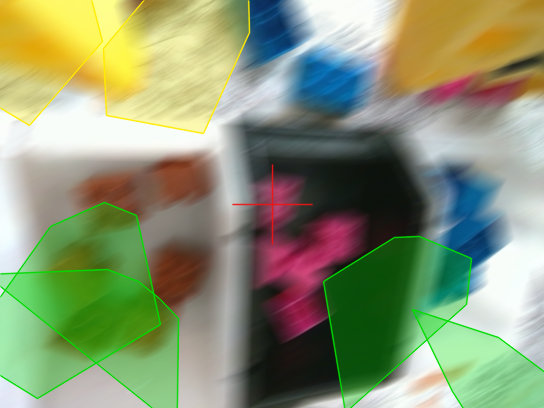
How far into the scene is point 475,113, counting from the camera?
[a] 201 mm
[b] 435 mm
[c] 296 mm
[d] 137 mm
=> c
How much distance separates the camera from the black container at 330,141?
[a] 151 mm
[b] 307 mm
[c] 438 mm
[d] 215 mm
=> d
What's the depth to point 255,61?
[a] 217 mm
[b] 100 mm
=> a
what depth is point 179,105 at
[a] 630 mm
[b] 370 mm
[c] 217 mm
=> c
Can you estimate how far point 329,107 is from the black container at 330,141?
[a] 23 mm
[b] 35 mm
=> b
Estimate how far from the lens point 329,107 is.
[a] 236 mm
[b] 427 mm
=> a
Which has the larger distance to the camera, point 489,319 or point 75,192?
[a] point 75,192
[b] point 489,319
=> b
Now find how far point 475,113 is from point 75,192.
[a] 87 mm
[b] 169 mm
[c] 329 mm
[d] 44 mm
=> c
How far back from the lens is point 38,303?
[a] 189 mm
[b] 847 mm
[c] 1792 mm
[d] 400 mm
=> a
